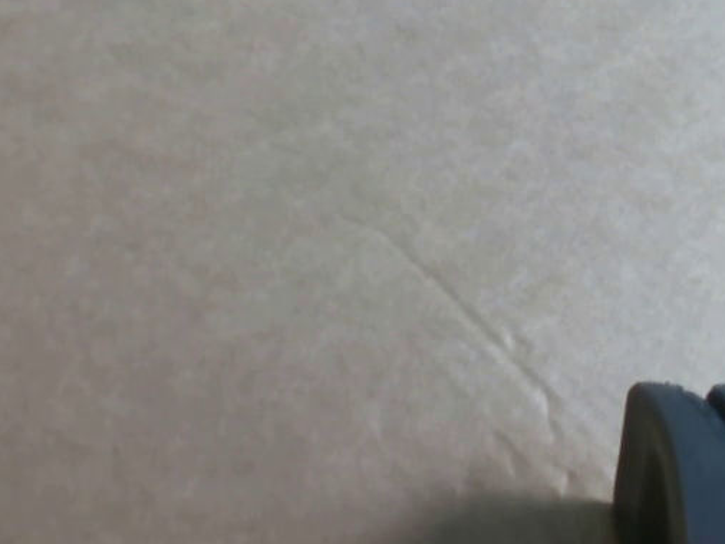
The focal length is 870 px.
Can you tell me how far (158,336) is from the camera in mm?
131

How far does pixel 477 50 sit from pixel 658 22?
5.4 centimetres

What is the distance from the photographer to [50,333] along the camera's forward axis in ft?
0.42

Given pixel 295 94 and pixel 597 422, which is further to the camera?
pixel 295 94

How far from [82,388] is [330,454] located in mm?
37

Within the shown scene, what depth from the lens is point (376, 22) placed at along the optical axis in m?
0.19

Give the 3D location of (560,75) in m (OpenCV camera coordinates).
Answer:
(0.044, -0.043, 0.193)

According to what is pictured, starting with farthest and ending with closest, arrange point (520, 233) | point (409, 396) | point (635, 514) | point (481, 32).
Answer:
point (481, 32) → point (520, 233) → point (409, 396) → point (635, 514)

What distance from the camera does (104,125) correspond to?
152 millimetres

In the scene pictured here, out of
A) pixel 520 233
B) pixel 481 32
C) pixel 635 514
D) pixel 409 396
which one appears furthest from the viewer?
pixel 481 32

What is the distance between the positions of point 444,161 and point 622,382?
0.174 ft

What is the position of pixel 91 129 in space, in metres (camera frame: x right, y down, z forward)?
(-0.047, -0.025, 0.151)

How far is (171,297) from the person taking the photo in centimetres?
13.5

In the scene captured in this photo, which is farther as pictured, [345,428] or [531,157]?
[531,157]

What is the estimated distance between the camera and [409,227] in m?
0.16

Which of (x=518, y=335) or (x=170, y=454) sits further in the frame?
(x=518, y=335)

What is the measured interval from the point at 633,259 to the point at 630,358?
0.02 meters

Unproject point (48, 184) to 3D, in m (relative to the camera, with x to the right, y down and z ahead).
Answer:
(-0.051, -0.014, 0.142)

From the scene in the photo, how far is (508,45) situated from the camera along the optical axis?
0.638 feet

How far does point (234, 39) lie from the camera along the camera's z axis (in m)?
0.17

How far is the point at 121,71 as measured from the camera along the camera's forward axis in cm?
16.0

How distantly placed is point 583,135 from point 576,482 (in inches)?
3.12
